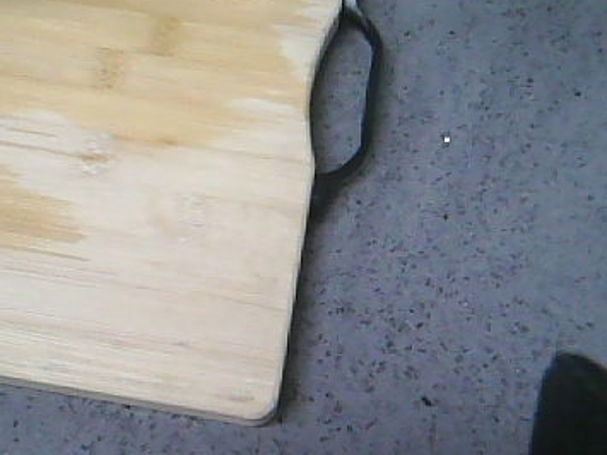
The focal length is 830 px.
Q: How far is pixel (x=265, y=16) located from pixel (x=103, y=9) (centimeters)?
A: ~6.9 centimeters
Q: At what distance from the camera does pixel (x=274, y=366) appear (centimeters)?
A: ~29.1 centimeters
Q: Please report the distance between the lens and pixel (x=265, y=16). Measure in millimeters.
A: ~352 millimeters
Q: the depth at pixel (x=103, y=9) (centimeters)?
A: ~35.0 centimeters
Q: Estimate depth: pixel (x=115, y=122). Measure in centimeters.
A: ~32.8 centimeters
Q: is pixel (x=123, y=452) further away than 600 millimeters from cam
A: no
